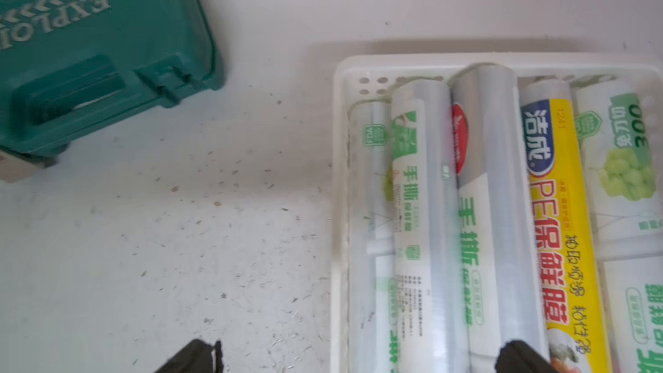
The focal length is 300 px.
axial distance tip to the green tool case at pixel column 47, row 59: 213mm.
axial distance tip to the yellow roll at pixel column 565, row 244: 101mm.
Up or down in image to aim the fingers at the green tool case at pixel column 47, row 59: Up.
